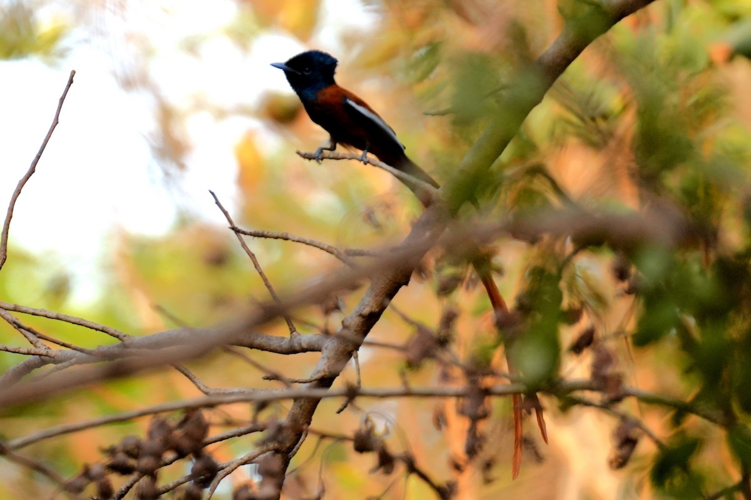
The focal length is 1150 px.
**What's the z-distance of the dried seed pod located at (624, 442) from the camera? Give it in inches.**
32.4

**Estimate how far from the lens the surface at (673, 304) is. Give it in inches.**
26.8

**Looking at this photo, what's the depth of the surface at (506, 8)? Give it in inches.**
30.6

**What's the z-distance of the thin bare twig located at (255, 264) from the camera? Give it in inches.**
36.5

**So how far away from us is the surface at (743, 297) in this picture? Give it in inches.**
26.7

